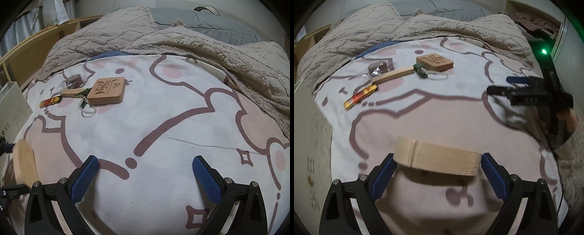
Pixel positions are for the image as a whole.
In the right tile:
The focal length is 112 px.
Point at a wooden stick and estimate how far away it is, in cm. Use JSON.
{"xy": [393, 74], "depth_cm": 20.5}
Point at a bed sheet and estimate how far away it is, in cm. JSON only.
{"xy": [439, 112], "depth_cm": 16.7}
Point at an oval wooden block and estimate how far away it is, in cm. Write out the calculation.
Location: (437, 157)
Opposite edges: (433, 172), (439, 145)
Apparent span = √((439 - 433)² + (172 - 145)²) = 28 px
True span ≈ 2.5 cm
Distance = focal length × true span / apparent span = 112 × 2.5 / 28 = 10.0 cm
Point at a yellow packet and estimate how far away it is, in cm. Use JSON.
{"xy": [360, 97], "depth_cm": 17.2}
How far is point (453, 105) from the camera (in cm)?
17.6
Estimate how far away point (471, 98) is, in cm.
18.6
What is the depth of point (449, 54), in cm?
27.4
